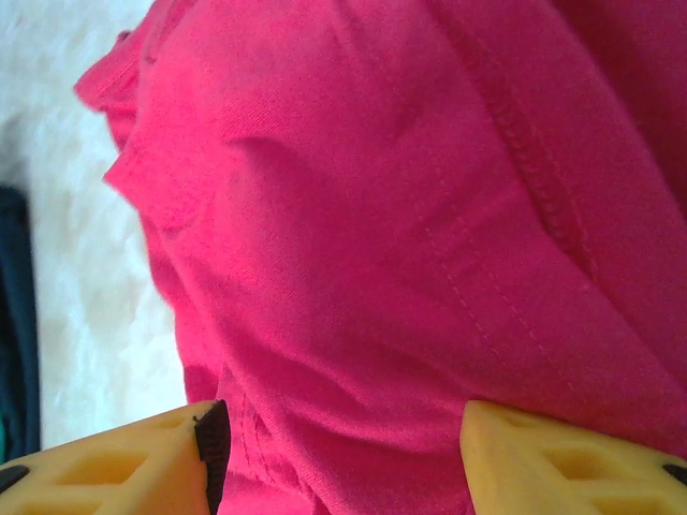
Q1. Point [493, 104] nearer to the lens than point [22, 100]?
A1. yes

Q2. hey which is further back, point [16, 298] or the pink-red t-shirt near [376, 215]
Reply in plain English.
A2. Seen from the camera, of point [16, 298] and the pink-red t-shirt near [376, 215] the further one is point [16, 298].

Q3. What's the distance from my viewpoint to point [194, 356]? Reply in plain English.
A3. Seen from the camera, point [194, 356] lies at a depth of 15.3 centimeters.

Q4. How far into the scene is point [329, 275], counting from the camera? Reply in plain English.
A4. Relative to the camera, point [329, 275] sits at a depth of 9.9 centimeters.

Q5. Guess how far point [116, 467] is from the lens. Reply in plain English.
A5. The z-distance from the camera to point [116, 467] is 7.2 centimeters.

